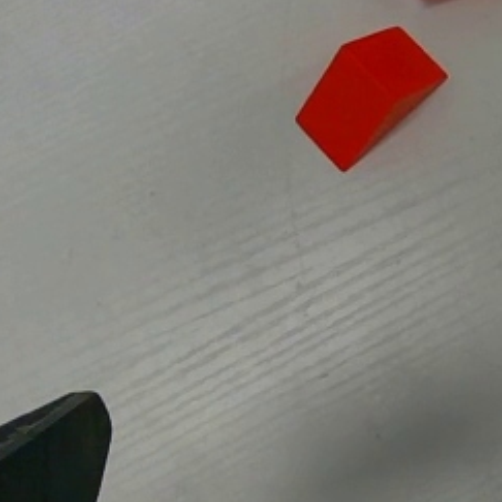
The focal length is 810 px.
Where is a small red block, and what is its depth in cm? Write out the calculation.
Pixel: (381, 77)
Edge pixels: (312, 139), (415, 43)
Size in the image = √((415 − 312)² + (139 − 43)²) = 141 px
Actual size ≈ 4.5 cm
Distance from the camera = focal length × actual size / size in the image = 810 × 4.5 / 141 = 25.9 cm
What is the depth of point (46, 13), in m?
0.273
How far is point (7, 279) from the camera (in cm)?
26.9
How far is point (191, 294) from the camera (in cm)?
26.7
